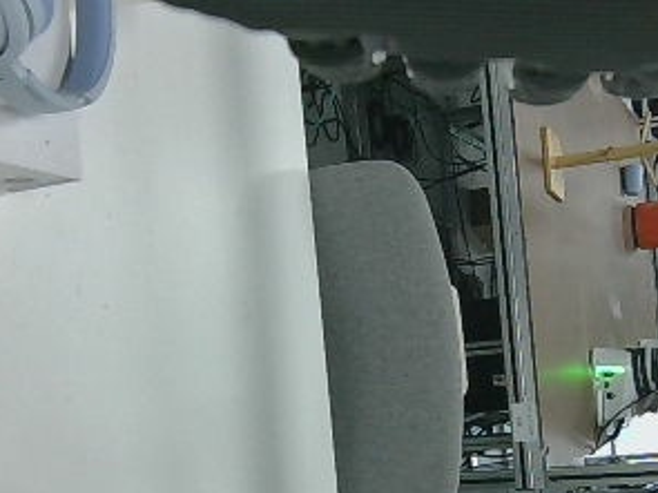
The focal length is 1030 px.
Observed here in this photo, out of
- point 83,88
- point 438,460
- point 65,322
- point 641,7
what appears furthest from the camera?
point 438,460

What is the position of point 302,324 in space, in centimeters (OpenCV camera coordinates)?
(-2.9, 8.6, 114.2)

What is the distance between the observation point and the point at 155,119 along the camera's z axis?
0.949m

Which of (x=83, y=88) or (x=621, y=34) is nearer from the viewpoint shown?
(x=621, y=34)

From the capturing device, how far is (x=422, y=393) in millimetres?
1151

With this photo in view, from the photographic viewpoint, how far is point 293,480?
107.9cm

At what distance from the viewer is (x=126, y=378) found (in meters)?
0.861

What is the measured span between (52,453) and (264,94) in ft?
1.623

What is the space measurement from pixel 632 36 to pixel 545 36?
0.011 metres

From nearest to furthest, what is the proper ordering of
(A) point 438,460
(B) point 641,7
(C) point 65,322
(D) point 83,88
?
(B) point 641,7
(D) point 83,88
(C) point 65,322
(A) point 438,460

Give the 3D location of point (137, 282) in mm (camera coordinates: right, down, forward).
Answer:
(-160, 31, 891)

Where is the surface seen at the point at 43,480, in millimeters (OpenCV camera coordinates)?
(-203, 169, 758)

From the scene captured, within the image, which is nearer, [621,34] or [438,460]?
[621,34]

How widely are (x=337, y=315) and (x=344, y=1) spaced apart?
106.6cm

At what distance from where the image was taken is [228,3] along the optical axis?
5.62 inches

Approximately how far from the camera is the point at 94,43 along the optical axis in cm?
72.4

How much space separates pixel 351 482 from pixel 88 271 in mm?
482

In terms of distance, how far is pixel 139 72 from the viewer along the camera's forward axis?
3.080 ft

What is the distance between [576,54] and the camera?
0.141 meters

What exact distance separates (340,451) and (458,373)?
0.563 feet

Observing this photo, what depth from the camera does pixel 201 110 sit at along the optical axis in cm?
101.7
